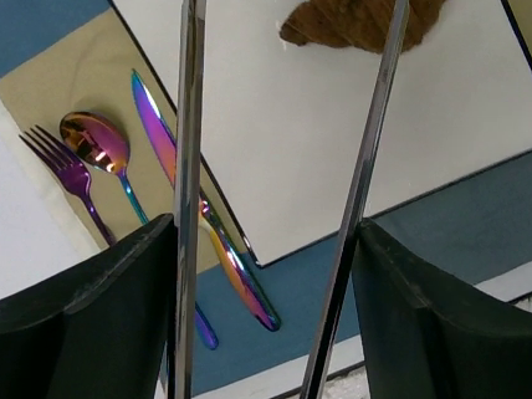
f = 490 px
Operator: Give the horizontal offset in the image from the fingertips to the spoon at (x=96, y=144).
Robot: 0.125 m left to line up with the spoon at (x=96, y=144).
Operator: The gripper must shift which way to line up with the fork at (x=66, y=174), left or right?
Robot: For the fork at (x=66, y=174), it's left.
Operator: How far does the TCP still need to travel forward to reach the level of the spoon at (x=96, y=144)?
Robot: Around 0.142 m forward.
